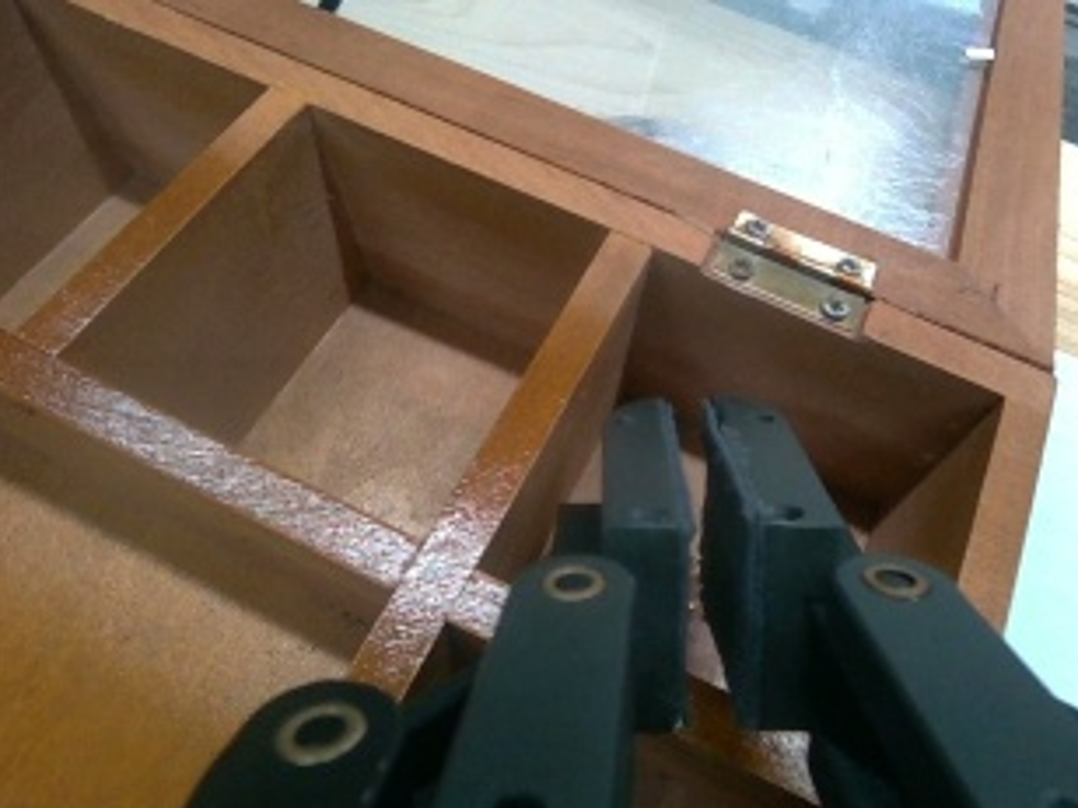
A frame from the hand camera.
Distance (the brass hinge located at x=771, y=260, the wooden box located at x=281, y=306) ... 3.5 inches
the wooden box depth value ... 5.6 inches
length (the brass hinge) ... 1.0 inches
